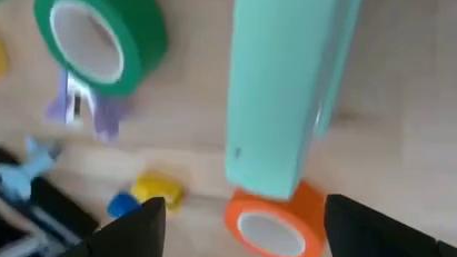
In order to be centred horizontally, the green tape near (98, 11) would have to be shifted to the right.
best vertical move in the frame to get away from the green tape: down
